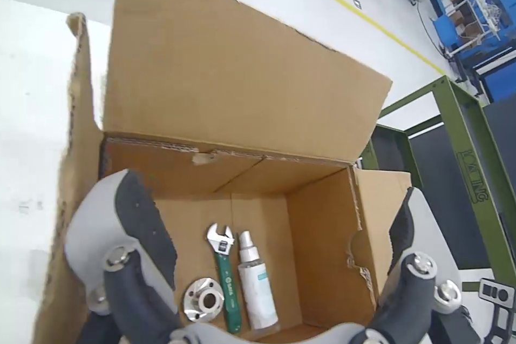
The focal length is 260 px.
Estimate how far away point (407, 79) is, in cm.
281.2
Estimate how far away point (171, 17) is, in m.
0.18
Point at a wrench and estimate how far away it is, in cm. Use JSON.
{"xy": [224, 275], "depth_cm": 36.0}
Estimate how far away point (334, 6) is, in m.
2.26
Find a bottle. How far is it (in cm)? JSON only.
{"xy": [255, 287], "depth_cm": 34.9}
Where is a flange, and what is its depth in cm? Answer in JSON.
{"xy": [201, 301], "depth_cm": 32.8}
